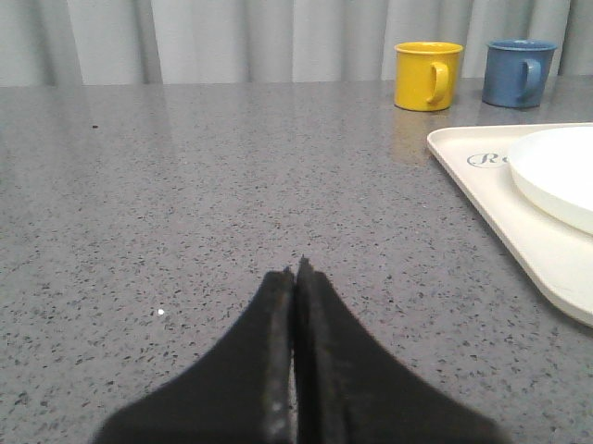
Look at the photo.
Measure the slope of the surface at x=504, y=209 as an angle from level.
approximately 0°
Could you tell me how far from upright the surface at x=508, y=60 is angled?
approximately 4°
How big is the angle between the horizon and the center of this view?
approximately 29°
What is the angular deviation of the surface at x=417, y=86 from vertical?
approximately 4°
